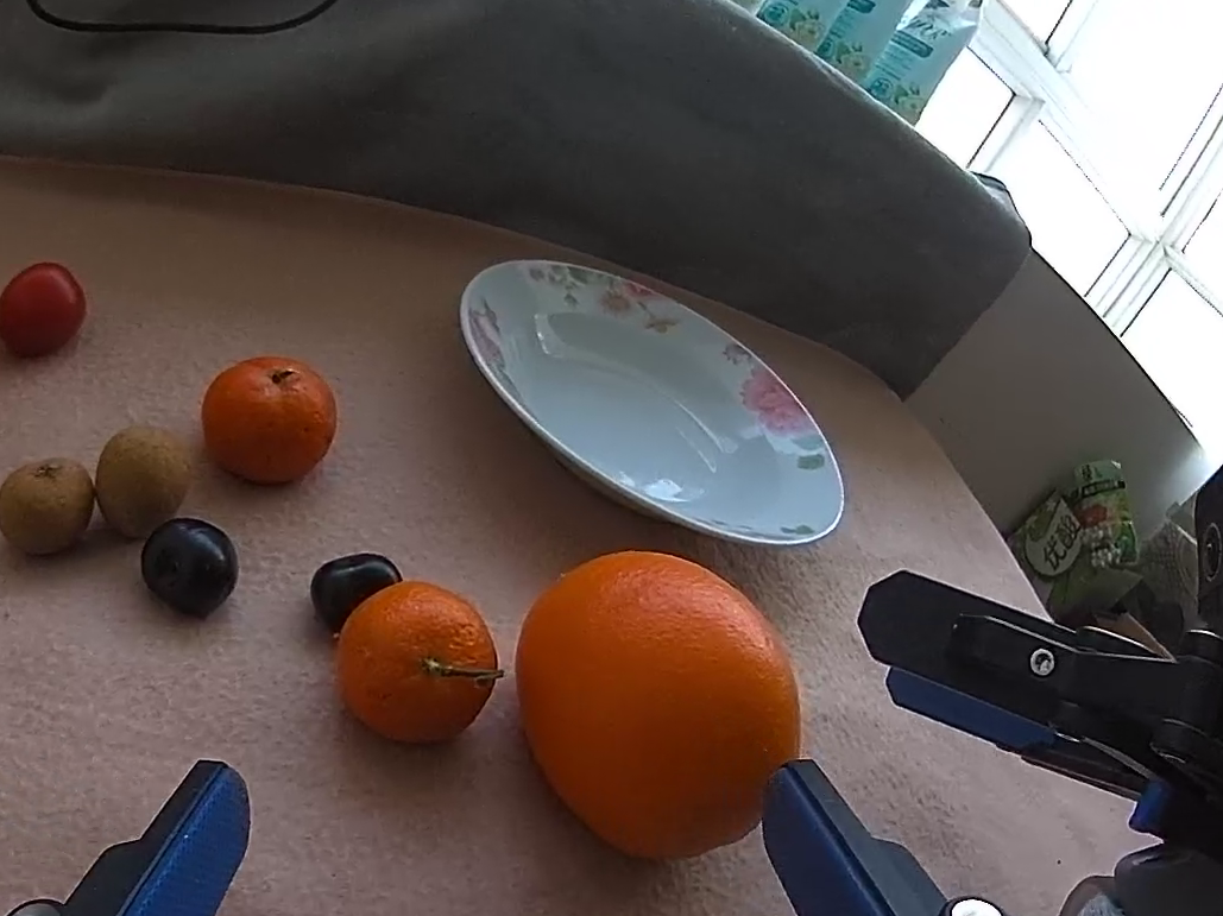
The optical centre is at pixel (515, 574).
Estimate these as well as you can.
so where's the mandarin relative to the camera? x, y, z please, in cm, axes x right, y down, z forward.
(-1.9, 1.9, 15.5)
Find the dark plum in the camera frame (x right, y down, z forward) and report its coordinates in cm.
(-3.8, 0.5, 17.7)
